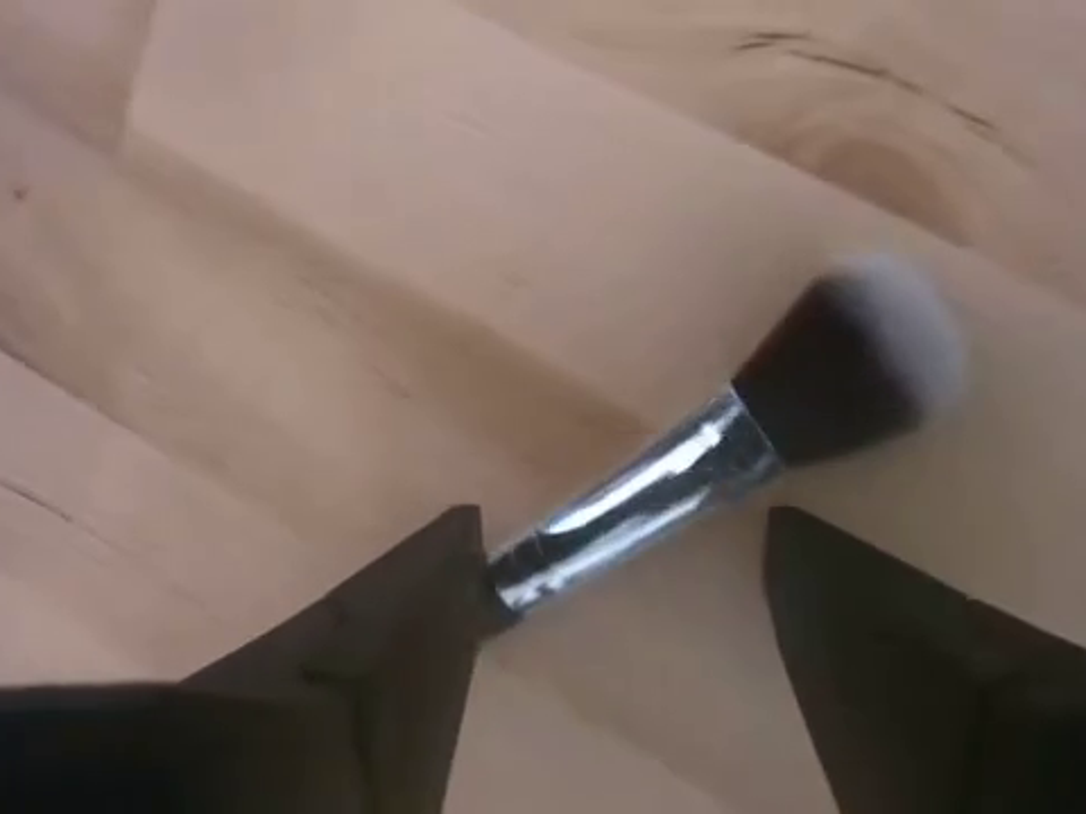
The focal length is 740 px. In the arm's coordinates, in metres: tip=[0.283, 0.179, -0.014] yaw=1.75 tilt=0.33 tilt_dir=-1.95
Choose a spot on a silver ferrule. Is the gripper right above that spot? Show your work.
Silver ferrule: pixel (634, 500)
Spot straight below the gripper: (632, 536)
Offset right in the picture ≈ 0.001 m
Offset up in the picture ≈ 0.008 m
Picture right, in the arm's axes = (cos(yaw), sin(yaw)) = (cos(1.75), sin(1.75)) = (-0.178, 0.984)
Picture up, in the arm's axes = (-sin(yaw), cos(yaw)) = (-0.984, -0.178)
Move = offset right * picture right + offset up * picture up = 0.001 * (-0.178, 0.984) + 0.008 * (-0.984, -0.178) = (-0.008, 0.000) m
Goal = tip + move = (0.283, 0.179) + (-0.008, 0.000) = (0.275, 0.179) m
Length of the move = sqrt((-0.008)^2 + 0.000^2) = 0.008 m
Lined up (within 0.02 m)? 0.008 < 0.02, so yes
